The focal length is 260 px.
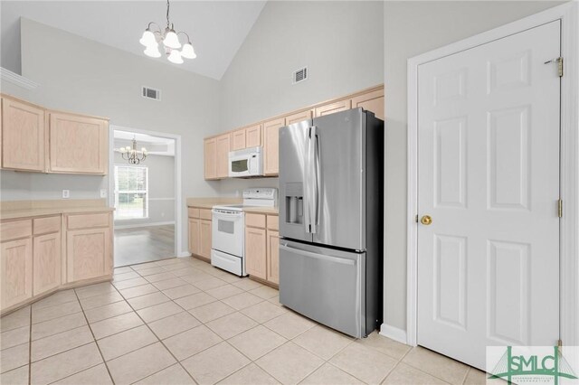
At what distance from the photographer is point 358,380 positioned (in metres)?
1.71

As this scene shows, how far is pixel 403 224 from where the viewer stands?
2160 millimetres

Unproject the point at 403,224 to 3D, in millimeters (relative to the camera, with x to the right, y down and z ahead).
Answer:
(947, 266, 2160)

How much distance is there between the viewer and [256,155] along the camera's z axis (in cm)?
407

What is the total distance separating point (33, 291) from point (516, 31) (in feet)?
16.1

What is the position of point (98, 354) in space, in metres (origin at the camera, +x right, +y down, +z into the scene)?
(-1.46, 1.24, 1.99)

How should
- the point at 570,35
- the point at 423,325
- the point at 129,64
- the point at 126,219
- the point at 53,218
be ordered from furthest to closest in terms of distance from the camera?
the point at 126,219, the point at 129,64, the point at 53,218, the point at 423,325, the point at 570,35

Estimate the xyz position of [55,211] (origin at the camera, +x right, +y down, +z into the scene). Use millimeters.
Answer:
(-2929, 232, 3270)

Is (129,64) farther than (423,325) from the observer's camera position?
Yes

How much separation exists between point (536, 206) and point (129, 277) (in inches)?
182

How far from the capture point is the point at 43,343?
84.0 inches

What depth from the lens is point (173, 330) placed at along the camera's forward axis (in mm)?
2342

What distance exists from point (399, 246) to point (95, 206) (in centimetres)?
439

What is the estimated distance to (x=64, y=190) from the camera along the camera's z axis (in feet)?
12.5

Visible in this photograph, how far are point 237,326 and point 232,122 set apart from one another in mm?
3967

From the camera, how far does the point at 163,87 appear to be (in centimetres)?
483

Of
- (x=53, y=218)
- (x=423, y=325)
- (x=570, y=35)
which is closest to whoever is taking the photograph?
(x=570, y=35)

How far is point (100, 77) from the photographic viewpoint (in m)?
4.16

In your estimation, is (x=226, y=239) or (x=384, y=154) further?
(x=226, y=239)

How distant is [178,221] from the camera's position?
503 cm

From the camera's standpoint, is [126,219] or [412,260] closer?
[412,260]

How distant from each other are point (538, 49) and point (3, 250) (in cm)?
466

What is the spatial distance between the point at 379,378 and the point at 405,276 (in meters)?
0.77
